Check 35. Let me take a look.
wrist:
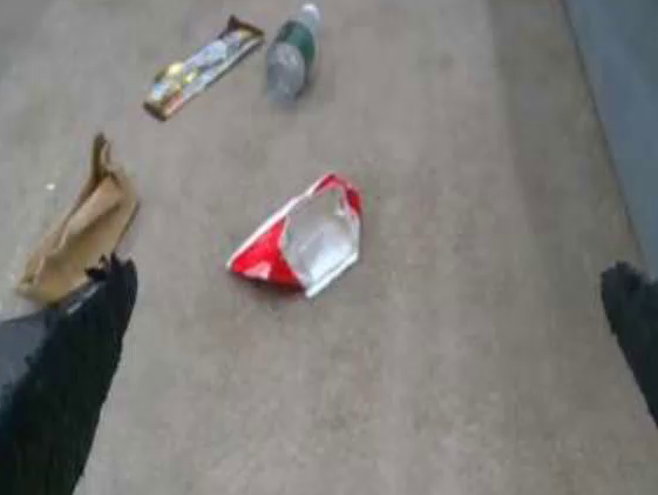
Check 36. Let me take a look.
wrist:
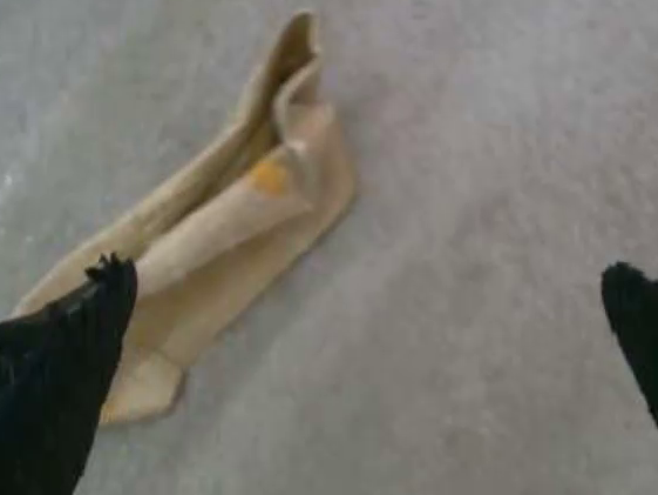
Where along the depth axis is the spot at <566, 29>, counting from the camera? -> 30.3 cm
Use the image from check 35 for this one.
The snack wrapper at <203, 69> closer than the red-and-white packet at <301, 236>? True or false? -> false
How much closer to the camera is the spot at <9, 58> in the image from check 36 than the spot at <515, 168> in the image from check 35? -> 37.2 cm
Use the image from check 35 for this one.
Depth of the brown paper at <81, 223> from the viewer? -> 63.5 cm
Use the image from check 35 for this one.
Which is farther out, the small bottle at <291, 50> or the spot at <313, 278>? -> the small bottle at <291, 50>
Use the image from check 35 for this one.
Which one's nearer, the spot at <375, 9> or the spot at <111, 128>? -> the spot at <111, 128>
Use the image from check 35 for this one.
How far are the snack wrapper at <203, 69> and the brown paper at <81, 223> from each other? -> 32.1 cm
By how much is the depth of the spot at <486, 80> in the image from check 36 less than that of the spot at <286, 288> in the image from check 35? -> 32.1 cm
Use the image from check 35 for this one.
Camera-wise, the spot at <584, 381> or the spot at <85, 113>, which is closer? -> the spot at <584, 381>
